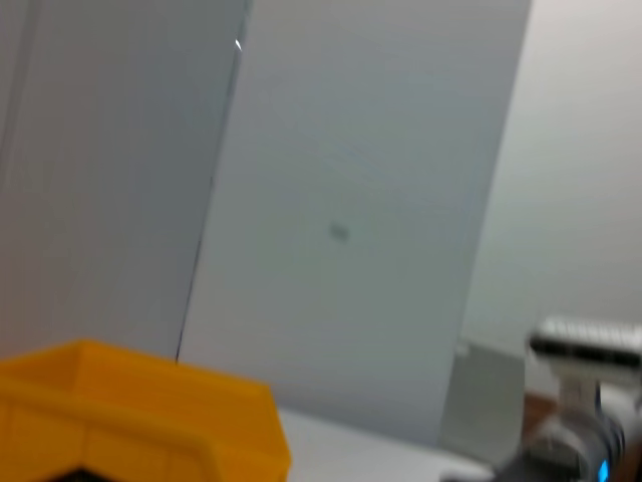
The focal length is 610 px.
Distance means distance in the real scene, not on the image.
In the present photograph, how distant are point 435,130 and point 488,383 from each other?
1071 mm

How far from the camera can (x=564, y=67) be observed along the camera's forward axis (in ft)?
7.100

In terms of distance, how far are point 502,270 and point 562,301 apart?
25.0 centimetres

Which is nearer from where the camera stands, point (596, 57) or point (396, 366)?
point (396, 366)

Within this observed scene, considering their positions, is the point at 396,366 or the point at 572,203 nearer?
the point at 396,366

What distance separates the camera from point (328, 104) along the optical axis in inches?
35.47

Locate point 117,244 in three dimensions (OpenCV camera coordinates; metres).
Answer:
(-0.221, 0.001, 0.691)

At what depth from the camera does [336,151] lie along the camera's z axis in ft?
2.959

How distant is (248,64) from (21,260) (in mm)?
481

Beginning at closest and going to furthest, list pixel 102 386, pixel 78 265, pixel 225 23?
pixel 102 386, pixel 78 265, pixel 225 23

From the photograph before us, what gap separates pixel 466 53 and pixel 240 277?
46.5 centimetres

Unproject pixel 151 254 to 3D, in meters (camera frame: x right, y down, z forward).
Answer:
(-0.204, 0.013, 0.771)

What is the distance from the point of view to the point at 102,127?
24.41 inches

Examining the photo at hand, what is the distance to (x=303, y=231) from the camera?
907 mm

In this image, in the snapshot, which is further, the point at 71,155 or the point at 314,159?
the point at 314,159

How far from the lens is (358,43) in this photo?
0.897 metres

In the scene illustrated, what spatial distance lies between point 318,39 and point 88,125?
419 mm

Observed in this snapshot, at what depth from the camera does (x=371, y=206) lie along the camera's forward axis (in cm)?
90.1

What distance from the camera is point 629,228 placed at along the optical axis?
2182mm

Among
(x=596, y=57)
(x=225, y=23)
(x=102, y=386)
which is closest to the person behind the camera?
(x=102, y=386)

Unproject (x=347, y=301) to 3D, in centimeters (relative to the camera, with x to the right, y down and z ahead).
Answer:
(5.0, 8.6, 90.6)

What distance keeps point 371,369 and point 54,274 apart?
0.485 meters

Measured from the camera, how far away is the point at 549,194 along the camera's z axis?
219.0 cm
